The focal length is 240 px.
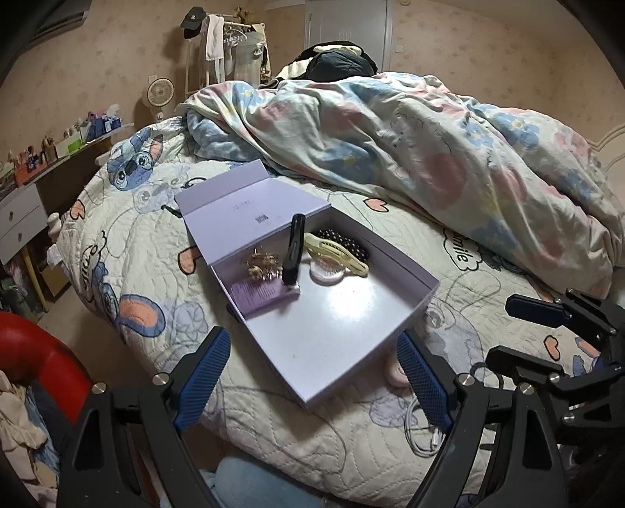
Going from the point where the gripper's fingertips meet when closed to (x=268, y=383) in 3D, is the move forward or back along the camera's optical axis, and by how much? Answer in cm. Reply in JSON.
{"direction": "forward", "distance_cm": 11.5}

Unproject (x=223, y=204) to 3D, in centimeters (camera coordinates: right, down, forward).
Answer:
(-18.0, -12.2, 45.6)

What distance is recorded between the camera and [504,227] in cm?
37.0

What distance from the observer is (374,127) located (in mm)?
486

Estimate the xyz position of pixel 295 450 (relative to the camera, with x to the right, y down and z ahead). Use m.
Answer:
(-0.016, 0.193, 0.193)

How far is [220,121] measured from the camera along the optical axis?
2.075ft

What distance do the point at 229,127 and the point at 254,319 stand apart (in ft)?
2.02

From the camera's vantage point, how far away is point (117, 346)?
72.5 centimetres

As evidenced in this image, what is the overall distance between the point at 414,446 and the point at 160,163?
0.91 m

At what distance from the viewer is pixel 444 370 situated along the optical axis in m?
0.08

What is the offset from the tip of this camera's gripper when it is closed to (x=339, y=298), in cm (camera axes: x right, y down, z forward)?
(3.9, 1.3, 20.5)

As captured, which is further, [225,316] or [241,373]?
[225,316]

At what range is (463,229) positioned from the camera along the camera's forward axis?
16.98 inches

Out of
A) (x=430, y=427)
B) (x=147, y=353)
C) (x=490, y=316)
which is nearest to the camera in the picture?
(x=430, y=427)

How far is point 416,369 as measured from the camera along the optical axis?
87 mm

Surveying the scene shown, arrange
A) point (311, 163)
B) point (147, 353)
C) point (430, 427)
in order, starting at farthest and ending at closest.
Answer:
point (311, 163)
point (147, 353)
point (430, 427)

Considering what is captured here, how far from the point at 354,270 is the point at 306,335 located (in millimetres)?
125

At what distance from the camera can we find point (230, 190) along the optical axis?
50.2 cm

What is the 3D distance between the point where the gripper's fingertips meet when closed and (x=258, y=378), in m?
0.16

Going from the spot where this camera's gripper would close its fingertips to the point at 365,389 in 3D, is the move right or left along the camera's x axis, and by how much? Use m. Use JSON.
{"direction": "right", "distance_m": 0.064}

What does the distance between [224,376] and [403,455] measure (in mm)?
223

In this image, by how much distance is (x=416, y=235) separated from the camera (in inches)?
17.14

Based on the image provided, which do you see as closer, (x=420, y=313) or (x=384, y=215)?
(x=420, y=313)

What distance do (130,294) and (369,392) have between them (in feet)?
1.23

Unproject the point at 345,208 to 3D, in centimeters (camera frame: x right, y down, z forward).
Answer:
(7.0, -11.6, 48.0)

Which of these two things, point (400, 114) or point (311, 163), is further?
point (311, 163)

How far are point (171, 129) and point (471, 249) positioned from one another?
3.104 feet
